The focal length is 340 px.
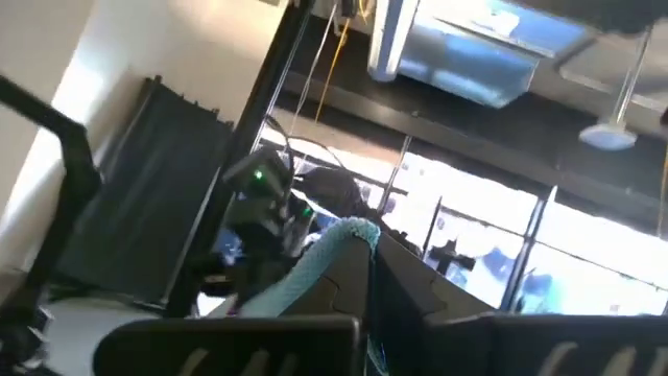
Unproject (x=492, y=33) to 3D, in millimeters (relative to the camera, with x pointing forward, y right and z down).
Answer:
(2589, 1198, -1197)

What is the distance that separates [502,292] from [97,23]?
389.3 cm

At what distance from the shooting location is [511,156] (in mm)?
3220

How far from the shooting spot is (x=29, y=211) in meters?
1.832

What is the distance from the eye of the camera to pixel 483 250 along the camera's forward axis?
3416 millimetres

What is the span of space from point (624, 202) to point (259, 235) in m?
4.027

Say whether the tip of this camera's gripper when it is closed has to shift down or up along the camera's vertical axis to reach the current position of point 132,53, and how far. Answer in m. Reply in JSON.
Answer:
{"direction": "up", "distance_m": 0.838}

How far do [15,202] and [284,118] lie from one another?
6.937 ft

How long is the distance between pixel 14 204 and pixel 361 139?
262.3 centimetres

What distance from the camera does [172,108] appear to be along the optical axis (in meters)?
2.303

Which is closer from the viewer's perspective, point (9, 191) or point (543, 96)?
point (9, 191)

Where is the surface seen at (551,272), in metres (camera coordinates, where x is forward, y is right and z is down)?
(3.363, 2.154, 0.830)

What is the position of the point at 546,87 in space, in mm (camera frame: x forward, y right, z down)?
(2969, 1855, -903)

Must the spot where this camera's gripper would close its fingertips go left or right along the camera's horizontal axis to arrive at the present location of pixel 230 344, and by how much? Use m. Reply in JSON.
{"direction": "left", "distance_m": 0.022}

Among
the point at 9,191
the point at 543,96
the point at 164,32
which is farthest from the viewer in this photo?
the point at 543,96

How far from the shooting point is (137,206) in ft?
7.434

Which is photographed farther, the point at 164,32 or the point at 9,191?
the point at 164,32

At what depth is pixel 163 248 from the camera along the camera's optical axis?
2.323 meters

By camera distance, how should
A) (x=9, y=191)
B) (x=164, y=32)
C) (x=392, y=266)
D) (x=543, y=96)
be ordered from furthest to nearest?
1. (x=543, y=96)
2. (x=164, y=32)
3. (x=9, y=191)
4. (x=392, y=266)

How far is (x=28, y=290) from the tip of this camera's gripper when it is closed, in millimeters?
797

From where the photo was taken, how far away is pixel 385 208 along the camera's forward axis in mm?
3452

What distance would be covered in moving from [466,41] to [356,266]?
9.847ft

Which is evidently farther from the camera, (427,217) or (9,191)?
(427,217)

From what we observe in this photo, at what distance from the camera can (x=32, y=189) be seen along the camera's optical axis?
181.1cm

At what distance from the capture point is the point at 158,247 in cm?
231.3

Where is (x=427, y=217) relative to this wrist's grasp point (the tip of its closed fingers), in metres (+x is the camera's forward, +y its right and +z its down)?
(3.331, 0.910, 0.271)

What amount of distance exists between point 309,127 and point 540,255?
8.681 feet
